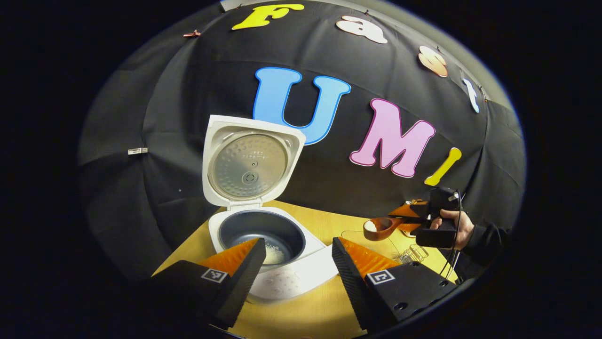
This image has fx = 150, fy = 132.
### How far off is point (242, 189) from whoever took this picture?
Around 14.4 in

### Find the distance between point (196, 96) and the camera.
Around 17.2 in

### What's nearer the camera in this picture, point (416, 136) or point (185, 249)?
Point (185, 249)

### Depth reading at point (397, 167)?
Around 22.3 in

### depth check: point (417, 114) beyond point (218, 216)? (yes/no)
Yes

